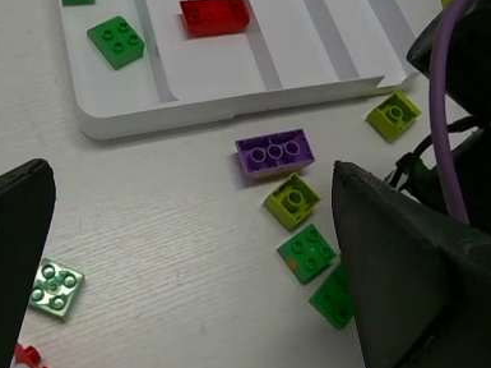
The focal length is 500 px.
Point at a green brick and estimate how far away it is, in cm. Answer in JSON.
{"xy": [307, 254], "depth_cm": 38.9}
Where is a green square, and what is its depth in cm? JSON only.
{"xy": [58, 284], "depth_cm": 35.0}
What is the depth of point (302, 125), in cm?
46.8
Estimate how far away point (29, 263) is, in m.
0.130
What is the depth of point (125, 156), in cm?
42.0
